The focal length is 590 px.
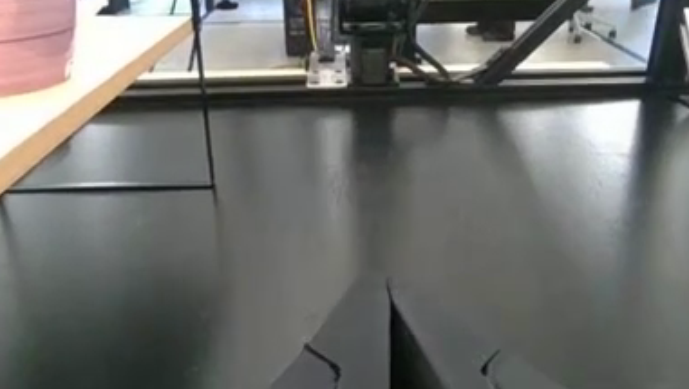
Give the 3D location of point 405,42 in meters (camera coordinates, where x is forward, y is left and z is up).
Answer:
(0.750, -0.078, 0.194)

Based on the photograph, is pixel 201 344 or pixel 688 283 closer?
pixel 201 344

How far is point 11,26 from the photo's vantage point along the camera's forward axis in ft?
0.829

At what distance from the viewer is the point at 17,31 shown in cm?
25.5

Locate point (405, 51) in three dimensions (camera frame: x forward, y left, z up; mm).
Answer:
(756, -78, 183)

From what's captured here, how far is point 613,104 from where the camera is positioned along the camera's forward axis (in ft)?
2.302

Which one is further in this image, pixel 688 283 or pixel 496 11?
pixel 496 11

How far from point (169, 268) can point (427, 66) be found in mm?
496

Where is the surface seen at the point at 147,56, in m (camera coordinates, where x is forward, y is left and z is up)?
(0.362, 0.123, 0.086)

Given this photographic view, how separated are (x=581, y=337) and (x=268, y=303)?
186mm

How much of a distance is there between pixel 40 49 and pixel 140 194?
10.15 inches

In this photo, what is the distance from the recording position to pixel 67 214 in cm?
48.5

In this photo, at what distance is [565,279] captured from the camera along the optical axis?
38.5 centimetres

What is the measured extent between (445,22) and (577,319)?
967 millimetres

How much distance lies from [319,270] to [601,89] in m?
0.513

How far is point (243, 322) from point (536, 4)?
1.012m

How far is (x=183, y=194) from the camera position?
51.2 centimetres

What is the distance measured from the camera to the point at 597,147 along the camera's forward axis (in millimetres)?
586

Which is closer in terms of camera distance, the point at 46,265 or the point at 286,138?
the point at 46,265

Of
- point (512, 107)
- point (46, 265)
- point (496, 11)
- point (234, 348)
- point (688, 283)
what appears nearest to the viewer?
point (234, 348)

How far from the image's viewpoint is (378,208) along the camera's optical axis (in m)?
0.478

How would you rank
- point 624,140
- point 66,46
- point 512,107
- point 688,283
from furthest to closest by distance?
point 512,107 → point 624,140 → point 688,283 → point 66,46

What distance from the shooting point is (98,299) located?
376mm
